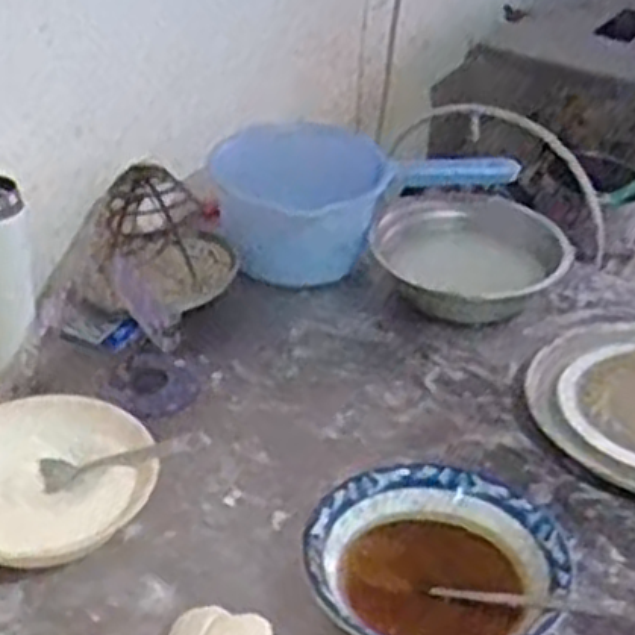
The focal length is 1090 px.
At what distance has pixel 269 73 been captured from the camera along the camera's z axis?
140.6 centimetres

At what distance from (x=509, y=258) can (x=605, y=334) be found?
0.147m

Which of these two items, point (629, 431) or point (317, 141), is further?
point (317, 141)

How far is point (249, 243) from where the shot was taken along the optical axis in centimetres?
112.0

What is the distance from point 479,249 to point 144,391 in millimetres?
432

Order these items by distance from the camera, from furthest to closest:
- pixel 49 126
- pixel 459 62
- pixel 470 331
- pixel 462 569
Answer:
pixel 459 62 → pixel 470 331 → pixel 49 126 → pixel 462 569

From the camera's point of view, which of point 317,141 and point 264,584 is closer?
point 264,584

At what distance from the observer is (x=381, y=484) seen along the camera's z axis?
0.813 metres

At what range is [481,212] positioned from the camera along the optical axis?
3.893 ft

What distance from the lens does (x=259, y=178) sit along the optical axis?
1074 millimetres

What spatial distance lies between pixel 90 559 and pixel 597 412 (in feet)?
1.537

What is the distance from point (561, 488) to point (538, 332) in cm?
21.6

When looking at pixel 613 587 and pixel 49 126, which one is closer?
pixel 613 587

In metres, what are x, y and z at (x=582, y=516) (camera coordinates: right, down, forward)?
(0.206, 0.154, 0.866)

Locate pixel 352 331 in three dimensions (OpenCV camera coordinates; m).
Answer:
(0.034, 0.013, 1.068)

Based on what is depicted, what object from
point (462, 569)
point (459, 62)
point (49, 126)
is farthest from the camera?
point (459, 62)

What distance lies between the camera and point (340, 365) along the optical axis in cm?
101.4

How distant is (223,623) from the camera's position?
0.706 metres

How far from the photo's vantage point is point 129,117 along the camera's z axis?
1.165 metres

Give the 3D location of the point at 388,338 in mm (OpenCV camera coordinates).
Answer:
(69, 20, 1066)

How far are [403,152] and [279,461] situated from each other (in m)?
0.778

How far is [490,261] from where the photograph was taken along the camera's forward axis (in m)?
1.198

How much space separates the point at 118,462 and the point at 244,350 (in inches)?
8.68
